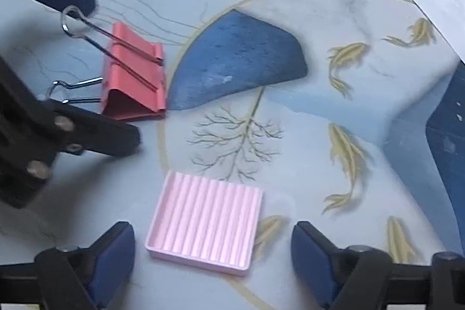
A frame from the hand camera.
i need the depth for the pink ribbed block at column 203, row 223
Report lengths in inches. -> Approximately 6.5 in.
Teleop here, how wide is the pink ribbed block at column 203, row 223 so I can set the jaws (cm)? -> Around 4.3 cm across.
